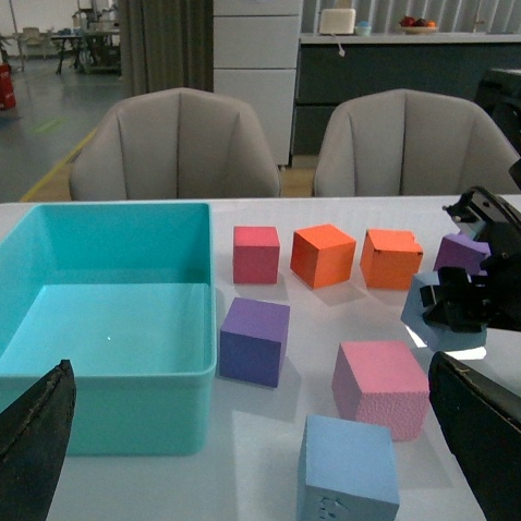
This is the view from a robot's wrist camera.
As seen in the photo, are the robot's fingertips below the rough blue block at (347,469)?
No.

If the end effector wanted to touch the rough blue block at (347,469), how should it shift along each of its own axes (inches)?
3.5 inches to the right, 7.4 inches down and 4.0 inches forward from the fingertips.

